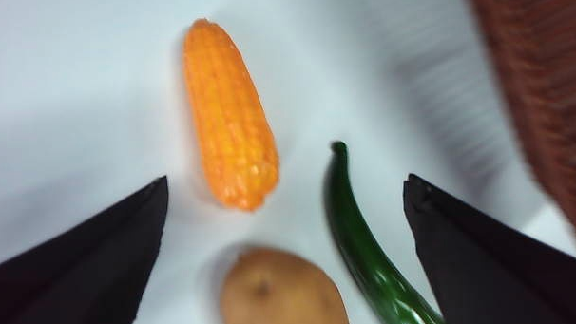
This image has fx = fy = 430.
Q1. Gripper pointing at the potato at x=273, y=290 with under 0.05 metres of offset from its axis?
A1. no

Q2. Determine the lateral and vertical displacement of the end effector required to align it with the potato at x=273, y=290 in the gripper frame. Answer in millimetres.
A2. left by 7 and down by 92

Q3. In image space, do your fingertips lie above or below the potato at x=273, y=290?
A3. above

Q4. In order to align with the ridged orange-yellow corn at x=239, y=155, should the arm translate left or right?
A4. left

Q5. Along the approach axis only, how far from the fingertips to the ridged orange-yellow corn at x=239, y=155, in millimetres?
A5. 115

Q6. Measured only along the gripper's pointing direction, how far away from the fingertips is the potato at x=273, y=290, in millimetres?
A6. 56

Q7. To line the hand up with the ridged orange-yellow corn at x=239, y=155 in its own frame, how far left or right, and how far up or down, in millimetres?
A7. left by 29 and down by 47

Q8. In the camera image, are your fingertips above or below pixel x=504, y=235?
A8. above

